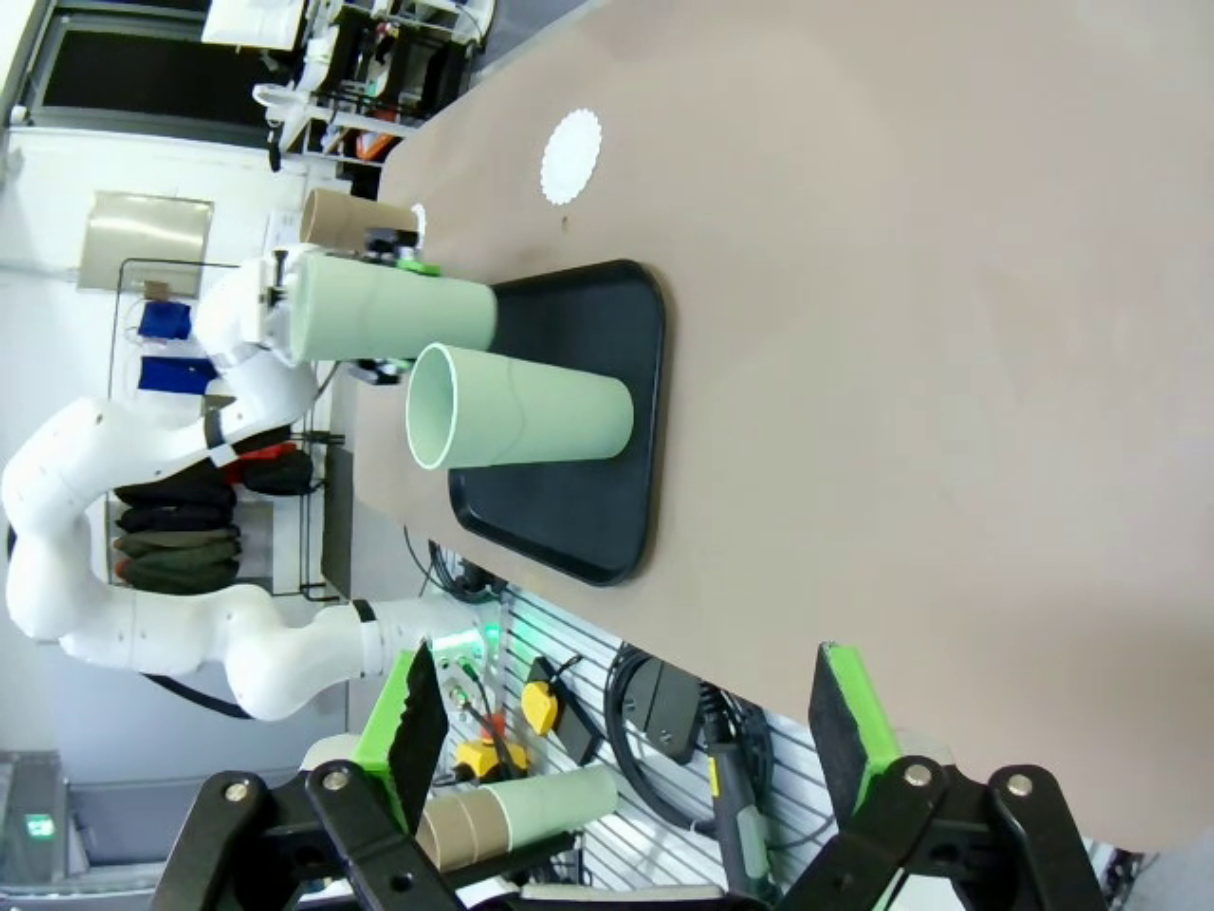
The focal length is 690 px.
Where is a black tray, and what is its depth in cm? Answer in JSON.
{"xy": [575, 517], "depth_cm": 59.9}
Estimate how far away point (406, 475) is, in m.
0.91
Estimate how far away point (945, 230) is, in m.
0.33
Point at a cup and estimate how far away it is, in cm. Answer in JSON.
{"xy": [482, 409], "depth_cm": 44.2}
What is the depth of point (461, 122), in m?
0.81
